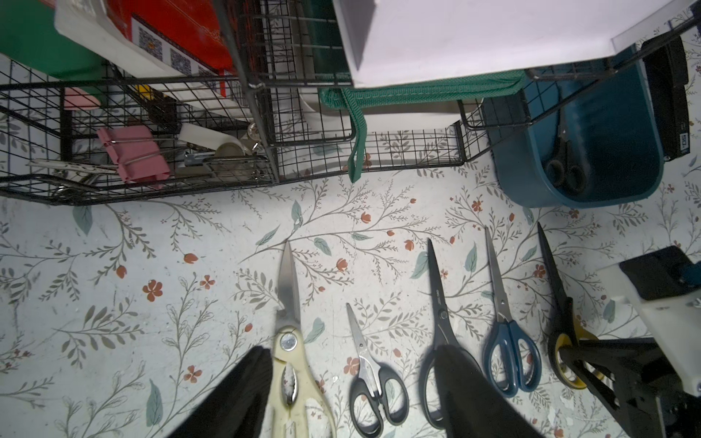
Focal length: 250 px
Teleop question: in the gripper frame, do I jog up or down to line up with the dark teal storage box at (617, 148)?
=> up
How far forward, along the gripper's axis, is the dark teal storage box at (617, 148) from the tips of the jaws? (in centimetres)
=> 23.6
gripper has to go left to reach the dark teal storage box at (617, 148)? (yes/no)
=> No
